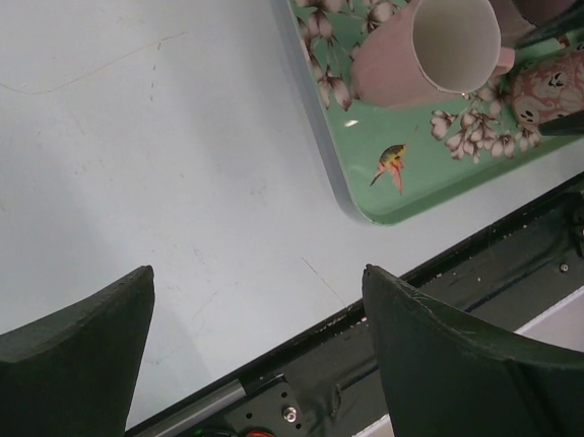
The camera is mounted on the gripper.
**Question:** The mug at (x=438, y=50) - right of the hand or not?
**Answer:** yes

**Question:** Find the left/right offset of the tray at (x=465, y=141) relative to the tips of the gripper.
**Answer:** It comes to 9.1 in right.

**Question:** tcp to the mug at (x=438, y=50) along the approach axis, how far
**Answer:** Around 10.3 in forward.

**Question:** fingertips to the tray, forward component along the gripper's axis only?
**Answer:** Close to 10.8 in.

